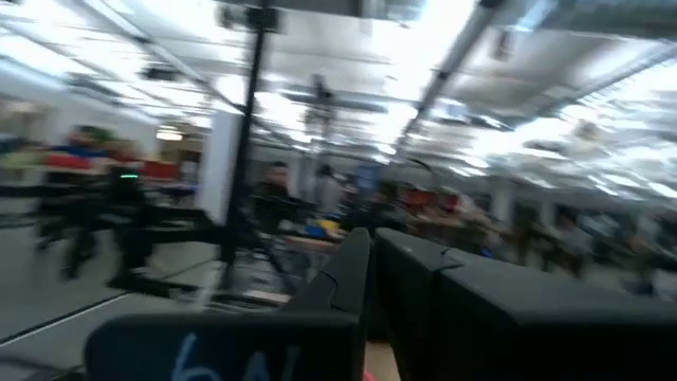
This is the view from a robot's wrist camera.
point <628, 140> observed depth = 425.1 centimeters.
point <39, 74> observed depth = 379.0 centimeters.
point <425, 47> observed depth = 339.1 centimeters.
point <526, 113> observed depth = 445.2 centimeters.
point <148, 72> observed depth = 436.8 centimeters.
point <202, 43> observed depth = 389.3 centimeters.
